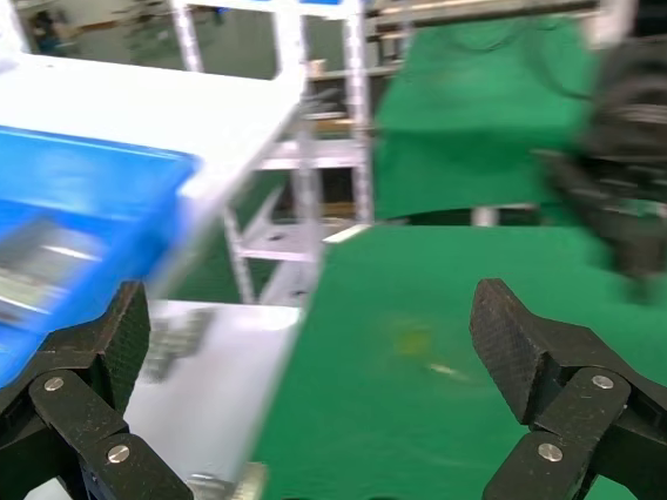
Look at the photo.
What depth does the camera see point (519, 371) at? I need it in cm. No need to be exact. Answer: I'd say 13 cm.
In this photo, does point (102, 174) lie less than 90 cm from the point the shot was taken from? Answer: yes
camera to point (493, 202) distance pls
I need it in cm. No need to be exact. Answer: Roughly 121 cm.
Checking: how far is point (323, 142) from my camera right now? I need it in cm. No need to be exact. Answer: About 128 cm from the camera.
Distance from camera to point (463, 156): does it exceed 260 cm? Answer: no
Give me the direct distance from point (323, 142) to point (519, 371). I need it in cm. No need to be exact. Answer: Roughly 119 cm.
